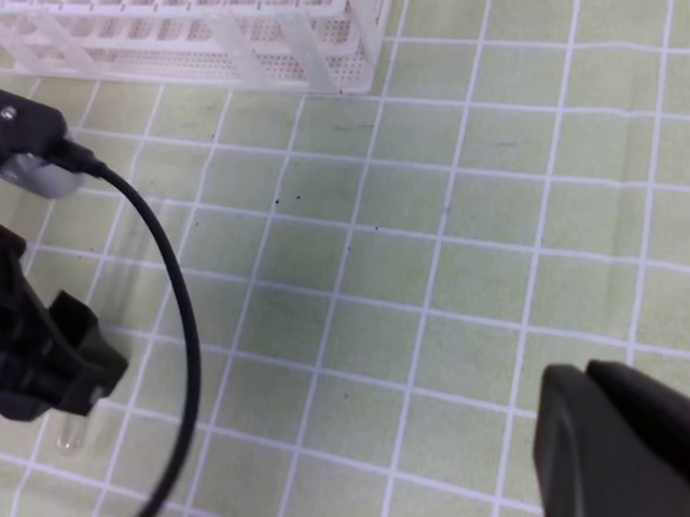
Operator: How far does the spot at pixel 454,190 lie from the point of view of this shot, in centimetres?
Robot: Depth: 34.0 cm.
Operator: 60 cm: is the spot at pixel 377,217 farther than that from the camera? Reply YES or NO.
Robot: NO
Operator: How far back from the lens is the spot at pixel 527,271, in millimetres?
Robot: Somewhere near 318 mm.
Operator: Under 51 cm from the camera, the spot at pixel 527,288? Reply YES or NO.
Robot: YES
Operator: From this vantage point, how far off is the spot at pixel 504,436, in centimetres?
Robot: The depth is 29.7 cm.
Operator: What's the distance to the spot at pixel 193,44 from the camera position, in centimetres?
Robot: Looks like 36.6 cm.
